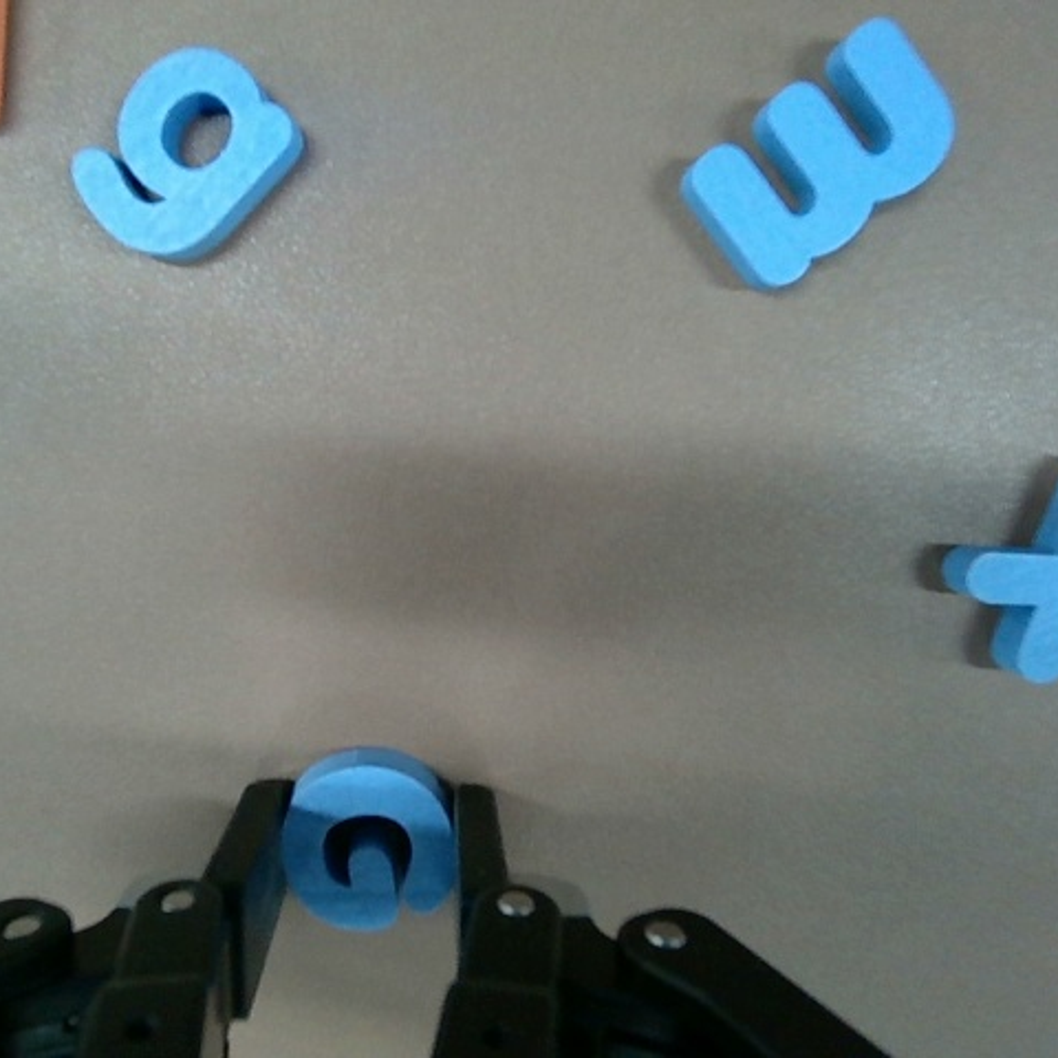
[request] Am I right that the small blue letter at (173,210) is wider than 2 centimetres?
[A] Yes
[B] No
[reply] [A]
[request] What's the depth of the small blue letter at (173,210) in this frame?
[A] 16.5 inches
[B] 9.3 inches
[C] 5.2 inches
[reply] [C]
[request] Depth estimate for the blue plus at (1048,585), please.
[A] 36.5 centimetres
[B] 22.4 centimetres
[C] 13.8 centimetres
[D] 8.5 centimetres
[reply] [C]
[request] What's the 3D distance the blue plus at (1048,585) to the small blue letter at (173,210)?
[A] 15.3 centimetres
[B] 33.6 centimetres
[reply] [A]
